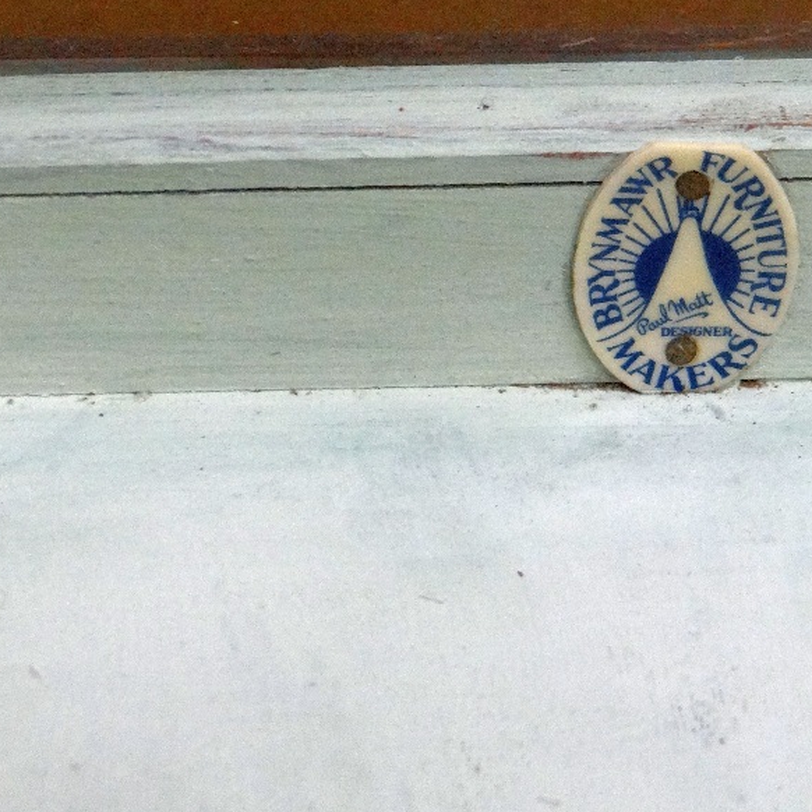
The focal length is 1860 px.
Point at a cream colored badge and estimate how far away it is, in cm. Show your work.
Pixel: (685, 267)
Endpoints: (649, 392), (722, 144)
Size in pixels = sqrt((722 - 649)^2 + (392 - 144)^2) = 259 px
True size: about 3.8 cm
Depth = focal length * true size / size in pixels = 1860 * 3.8 / 259 = 27.3 cm
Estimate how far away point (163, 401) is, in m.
0.28
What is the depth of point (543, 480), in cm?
26.8
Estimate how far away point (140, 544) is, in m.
0.26
